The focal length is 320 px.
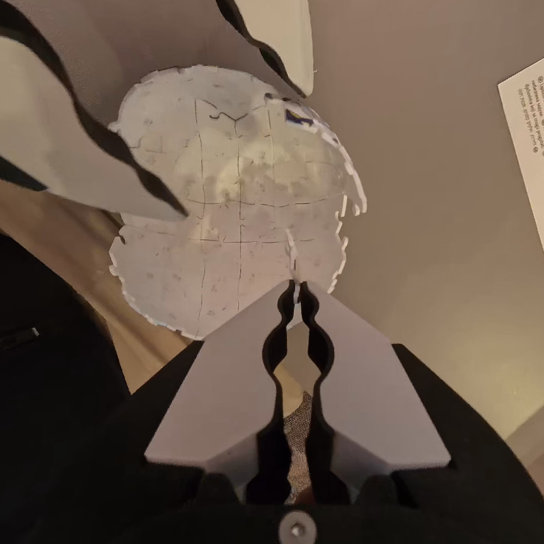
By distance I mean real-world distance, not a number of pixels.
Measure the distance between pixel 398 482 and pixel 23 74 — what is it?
123mm

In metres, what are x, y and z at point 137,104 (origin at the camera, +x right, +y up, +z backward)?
(-0.057, 0.069, -0.155)

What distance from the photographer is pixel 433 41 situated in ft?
0.611

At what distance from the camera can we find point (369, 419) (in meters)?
0.066

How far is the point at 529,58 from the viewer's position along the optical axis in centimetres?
17.6

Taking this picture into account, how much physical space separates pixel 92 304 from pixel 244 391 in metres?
0.273

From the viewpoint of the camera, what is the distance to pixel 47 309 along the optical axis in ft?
0.902

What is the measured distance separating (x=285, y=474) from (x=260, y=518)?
280 mm

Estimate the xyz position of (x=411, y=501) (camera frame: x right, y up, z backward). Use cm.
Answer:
(2.6, -4.2, -5.0)

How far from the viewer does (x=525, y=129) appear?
183 millimetres

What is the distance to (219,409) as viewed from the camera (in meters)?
0.071

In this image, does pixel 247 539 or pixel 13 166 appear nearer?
pixel 247 539

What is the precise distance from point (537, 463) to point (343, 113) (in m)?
0.318

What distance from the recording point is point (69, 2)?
0.233 metres

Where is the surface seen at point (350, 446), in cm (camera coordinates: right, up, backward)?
(1.7, -3.7, -6.1)

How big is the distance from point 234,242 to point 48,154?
0.140 meters

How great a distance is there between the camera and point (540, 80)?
177 millimetres

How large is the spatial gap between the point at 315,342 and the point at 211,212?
152mm

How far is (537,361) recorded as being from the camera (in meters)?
0.212
